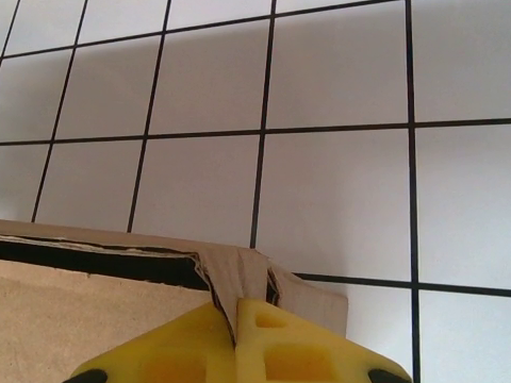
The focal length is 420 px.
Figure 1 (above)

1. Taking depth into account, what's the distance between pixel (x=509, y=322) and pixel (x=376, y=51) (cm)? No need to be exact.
~19 centimetres
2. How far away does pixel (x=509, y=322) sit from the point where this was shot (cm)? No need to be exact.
~23 centimetres
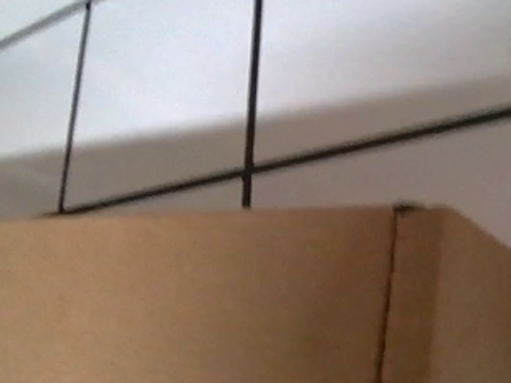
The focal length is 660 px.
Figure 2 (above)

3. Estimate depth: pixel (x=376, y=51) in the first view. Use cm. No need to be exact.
~30 centimetres
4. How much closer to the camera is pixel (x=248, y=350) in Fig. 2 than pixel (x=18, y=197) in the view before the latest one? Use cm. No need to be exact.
23 centimetres
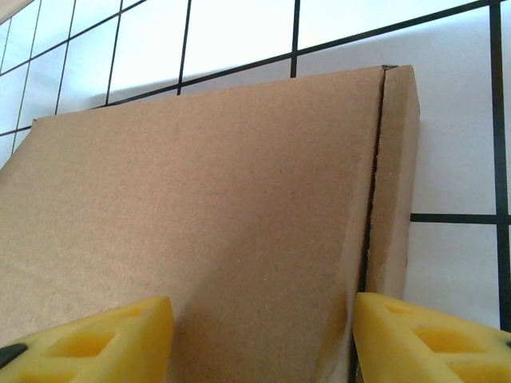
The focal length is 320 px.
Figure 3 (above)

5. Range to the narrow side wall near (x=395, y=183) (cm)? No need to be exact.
~10 centimetres
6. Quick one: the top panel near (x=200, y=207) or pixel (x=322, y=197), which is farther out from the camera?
the top panel near (x=200, y=207)
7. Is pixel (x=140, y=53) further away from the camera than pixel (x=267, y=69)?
yes
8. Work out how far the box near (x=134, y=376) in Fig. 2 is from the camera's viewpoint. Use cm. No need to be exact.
~14 centimetres
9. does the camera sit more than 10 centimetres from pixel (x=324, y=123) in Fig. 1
yes
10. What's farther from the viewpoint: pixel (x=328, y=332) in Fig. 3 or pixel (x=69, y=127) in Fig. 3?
pixel (x=69, y=127) in Fig. 3
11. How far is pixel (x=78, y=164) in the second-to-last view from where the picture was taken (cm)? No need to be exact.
~28 centimetres
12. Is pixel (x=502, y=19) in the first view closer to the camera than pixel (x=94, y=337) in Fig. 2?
no
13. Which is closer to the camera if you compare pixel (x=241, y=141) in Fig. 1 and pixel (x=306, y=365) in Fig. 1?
pixel (x=306, y=365) in Fig. 1
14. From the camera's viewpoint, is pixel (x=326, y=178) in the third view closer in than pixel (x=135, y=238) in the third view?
yes
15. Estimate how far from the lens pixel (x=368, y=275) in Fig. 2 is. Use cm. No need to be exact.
~11 centimetres
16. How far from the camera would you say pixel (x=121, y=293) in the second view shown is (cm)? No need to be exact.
~15 centimetres
